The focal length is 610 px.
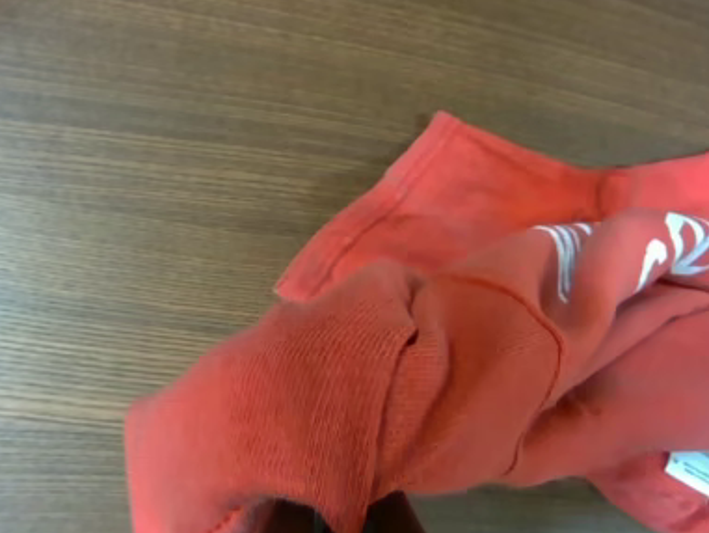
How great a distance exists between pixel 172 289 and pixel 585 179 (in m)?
0.236

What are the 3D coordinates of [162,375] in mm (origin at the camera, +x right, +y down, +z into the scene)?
(-90, 51, 282)

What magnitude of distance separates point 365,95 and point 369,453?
26.4 centimetres

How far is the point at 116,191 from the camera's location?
0.942 feet

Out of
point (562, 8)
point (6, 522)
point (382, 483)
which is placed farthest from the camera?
point (562, 8)

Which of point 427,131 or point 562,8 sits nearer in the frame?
point 427,131

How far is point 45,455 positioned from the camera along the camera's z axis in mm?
265

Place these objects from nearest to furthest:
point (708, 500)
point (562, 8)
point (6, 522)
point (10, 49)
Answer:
point (6, 522) < point (10, 49) < point (708, 500) < point (562, 8)

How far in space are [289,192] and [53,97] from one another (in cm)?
12.0

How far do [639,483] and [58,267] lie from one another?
12.00 inches

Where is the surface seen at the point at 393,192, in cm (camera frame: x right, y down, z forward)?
(2.0, -3.8, 31.8)

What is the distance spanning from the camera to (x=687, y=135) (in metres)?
0.378

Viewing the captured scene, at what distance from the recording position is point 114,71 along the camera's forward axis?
0.294m

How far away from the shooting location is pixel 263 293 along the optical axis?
29.8cm

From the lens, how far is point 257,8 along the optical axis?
0.317 meters

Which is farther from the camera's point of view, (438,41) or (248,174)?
(438,41)

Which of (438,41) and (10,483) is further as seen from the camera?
(438,41)

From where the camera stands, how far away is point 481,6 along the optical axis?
35.1 cm

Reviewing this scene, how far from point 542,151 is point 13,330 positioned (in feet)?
0.949

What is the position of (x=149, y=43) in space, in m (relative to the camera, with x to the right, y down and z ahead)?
(-0.102, -0.111, 0.300)

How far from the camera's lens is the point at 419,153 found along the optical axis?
325mm

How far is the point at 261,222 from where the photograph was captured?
30.3 cm

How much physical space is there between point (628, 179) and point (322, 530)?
332 millimetres
